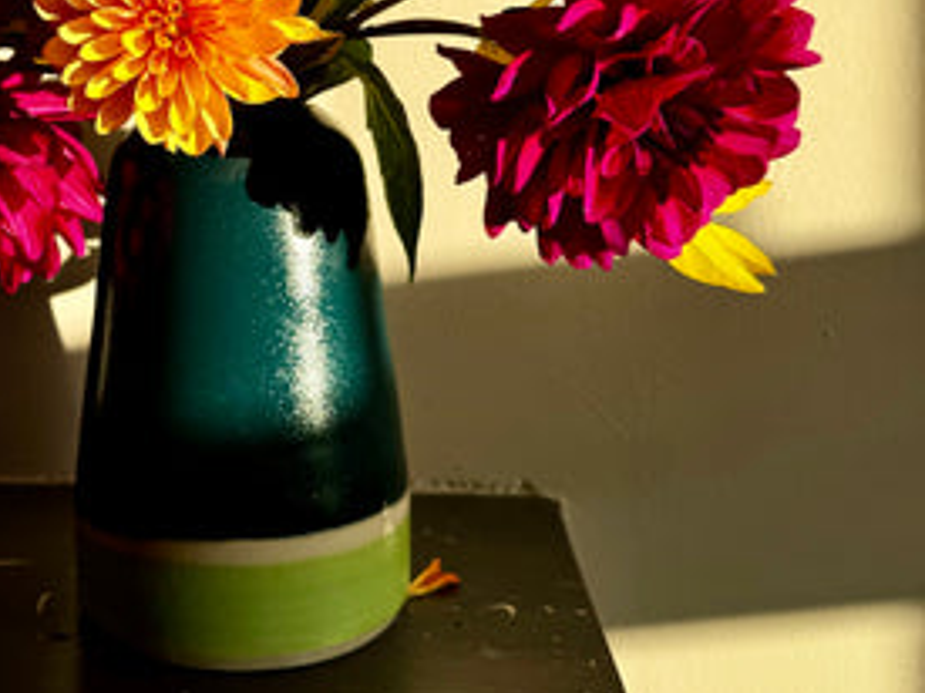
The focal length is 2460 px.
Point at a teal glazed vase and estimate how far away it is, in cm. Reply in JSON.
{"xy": [243, 405], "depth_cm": 91.9}
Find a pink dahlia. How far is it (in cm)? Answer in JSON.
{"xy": [634, 89], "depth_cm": 82.7}
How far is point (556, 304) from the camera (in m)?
1.152
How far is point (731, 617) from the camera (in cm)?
115.6
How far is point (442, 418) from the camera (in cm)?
116.1
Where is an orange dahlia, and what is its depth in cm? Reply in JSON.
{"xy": [173, 21], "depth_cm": 83.3}
